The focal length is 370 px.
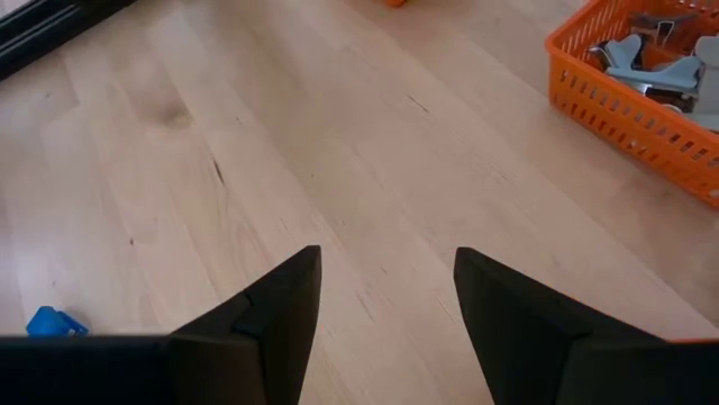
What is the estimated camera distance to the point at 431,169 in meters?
0.265

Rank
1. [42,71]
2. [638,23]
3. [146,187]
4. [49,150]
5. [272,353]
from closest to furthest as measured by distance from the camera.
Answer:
[272,353] < [638,23] < [146,187] < [49,150] < [42,71]

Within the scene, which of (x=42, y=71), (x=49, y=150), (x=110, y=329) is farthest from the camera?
(x=42, y=71)

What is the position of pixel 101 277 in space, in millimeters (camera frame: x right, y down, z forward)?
(-201, 59, 283)

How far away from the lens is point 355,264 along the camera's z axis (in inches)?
9.74

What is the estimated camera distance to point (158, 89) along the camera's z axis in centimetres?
35.6

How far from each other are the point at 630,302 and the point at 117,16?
55.4 centimetres

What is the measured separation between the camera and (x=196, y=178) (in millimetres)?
304

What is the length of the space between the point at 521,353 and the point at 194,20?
439mm

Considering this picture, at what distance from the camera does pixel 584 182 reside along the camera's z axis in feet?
0.789

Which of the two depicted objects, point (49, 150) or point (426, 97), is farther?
point (49, 150)

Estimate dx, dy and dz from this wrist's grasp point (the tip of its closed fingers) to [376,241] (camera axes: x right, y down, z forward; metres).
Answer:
(0.003, 0.008, 0.142)

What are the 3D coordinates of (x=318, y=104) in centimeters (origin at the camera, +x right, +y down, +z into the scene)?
(-3.3, -8.3, 31.0)

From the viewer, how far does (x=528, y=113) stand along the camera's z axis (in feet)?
0.883

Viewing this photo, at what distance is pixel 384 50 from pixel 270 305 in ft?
0.977

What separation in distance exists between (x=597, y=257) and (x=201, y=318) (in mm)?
235

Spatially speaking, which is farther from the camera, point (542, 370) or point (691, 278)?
point (691, 278)

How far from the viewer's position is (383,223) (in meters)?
0.255

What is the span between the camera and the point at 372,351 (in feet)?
0.733

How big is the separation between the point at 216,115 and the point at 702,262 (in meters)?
0.366

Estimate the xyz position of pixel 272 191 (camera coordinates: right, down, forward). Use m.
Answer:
(-0.066, -0.008, 0.284)

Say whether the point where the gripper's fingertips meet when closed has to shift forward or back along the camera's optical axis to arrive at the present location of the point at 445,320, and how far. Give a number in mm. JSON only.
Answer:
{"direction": "forward", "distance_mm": 114}

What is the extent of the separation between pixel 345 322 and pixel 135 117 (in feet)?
0.926

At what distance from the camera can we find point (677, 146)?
0.206 meters

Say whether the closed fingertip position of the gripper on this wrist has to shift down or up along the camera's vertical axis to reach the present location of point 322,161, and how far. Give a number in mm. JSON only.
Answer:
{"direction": "up", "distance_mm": 50}

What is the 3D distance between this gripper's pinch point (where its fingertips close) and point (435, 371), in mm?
136

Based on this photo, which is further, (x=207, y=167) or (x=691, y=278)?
(x=207, y=167)
